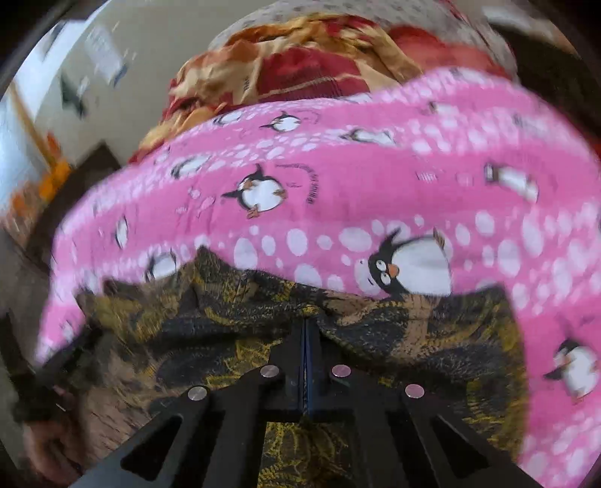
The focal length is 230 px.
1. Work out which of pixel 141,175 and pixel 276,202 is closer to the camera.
pixel 276,202
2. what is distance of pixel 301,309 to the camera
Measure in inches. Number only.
4.2
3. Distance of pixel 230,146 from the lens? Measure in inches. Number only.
9.3
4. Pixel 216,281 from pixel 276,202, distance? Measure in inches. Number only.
2.4
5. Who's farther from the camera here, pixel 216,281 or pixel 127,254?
pixel 127,254
